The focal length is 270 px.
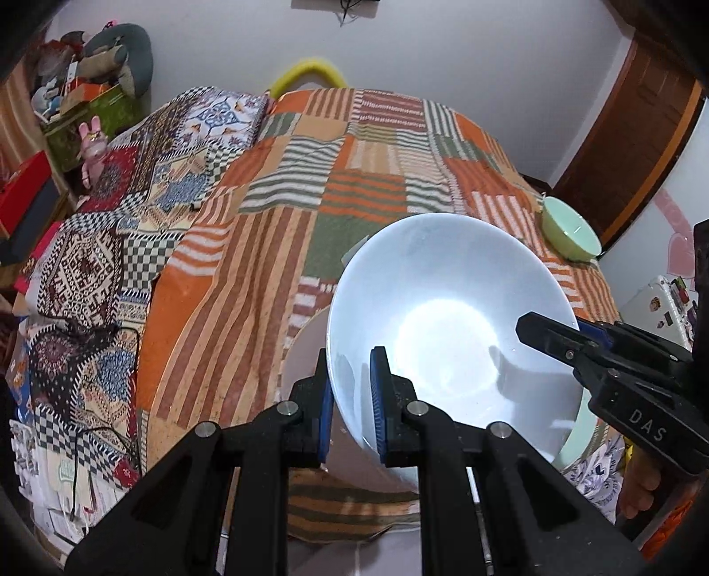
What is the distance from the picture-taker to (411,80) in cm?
118.2

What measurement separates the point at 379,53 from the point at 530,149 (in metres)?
1.400

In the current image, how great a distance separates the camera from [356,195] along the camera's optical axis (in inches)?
14.43

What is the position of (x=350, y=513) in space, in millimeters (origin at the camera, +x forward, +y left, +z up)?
(155, 4, -172)

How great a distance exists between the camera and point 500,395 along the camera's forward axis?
0.142 meters

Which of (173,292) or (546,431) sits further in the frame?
(173,292)

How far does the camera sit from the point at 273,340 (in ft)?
0.786

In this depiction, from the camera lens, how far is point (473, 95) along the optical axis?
126.3 centimetres

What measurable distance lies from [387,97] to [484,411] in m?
0.811

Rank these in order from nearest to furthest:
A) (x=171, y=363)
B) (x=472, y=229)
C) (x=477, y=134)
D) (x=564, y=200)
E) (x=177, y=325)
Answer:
1. (x=472, y=229)
2. (x=171, y=363)
3. (x=177, y=325)
4. (x=477, y=134)
5. (x=564, y=200)

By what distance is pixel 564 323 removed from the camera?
0.124 m

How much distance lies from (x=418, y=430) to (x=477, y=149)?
2.281 feet

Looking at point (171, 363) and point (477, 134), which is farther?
point (477, 134)

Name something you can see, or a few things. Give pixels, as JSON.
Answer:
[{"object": "pink plate", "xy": [306, 355]}]

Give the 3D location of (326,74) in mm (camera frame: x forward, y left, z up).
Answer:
(1084, 149, 1097)

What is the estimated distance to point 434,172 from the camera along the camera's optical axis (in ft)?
1.504

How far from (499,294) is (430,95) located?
1.626 meters

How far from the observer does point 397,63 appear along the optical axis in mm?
1088
